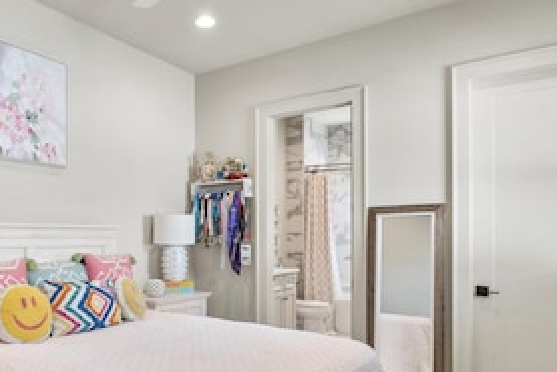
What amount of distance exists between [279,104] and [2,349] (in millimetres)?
3028

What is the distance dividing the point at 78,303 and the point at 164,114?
2294mm

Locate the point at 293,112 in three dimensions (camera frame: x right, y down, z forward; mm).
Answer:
(59, -561, 4325)

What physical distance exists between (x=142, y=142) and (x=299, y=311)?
226cm

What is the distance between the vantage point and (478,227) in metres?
3.64

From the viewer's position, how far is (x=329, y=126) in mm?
6287

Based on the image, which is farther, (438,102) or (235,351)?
(438,102)

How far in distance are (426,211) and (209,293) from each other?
1870 mm

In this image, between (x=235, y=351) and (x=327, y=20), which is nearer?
(x=235, y=351)

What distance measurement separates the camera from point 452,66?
3.80 metres

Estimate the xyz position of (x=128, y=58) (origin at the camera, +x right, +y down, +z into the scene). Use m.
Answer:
(-1.25, -1.01, 4.02)

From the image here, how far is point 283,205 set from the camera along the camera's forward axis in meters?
5.64

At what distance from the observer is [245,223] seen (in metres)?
4.32

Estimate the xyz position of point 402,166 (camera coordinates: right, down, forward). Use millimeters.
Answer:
(824, -91, 3858)

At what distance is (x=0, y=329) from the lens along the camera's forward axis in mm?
2057

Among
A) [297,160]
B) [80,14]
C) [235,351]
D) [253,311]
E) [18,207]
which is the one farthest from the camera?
[297,160]

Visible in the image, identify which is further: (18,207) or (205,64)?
(205,64)

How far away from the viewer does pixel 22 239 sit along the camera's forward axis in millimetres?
2836

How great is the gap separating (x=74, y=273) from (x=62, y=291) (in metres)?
0.36

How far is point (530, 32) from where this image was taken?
12.0 feet

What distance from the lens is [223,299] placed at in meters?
4.36

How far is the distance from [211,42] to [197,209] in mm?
1392

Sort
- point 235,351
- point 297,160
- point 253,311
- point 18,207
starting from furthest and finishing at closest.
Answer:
point 297,160, point 253,311, point 18,207, point 235,351
